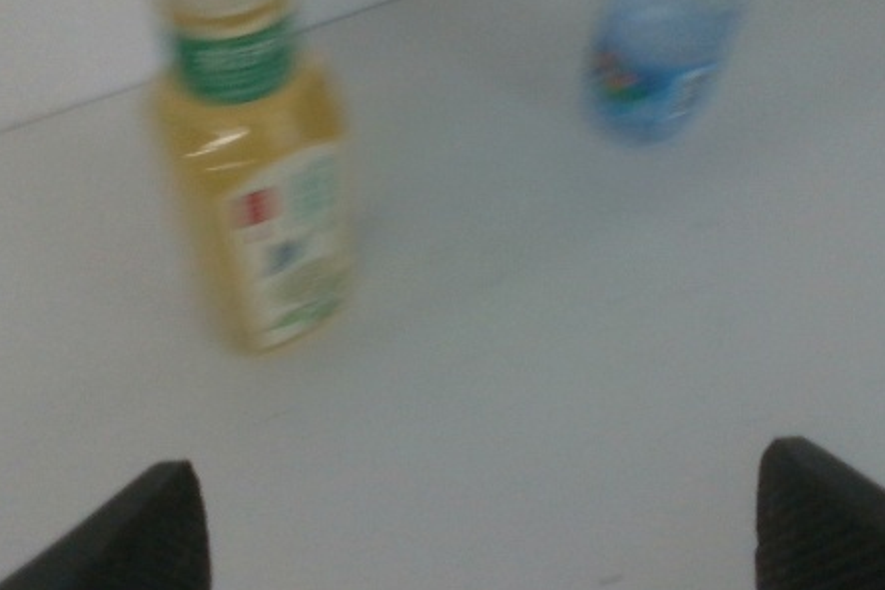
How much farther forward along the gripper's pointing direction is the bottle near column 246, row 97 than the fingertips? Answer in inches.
7.8 in
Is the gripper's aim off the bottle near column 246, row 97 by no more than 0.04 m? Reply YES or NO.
NO
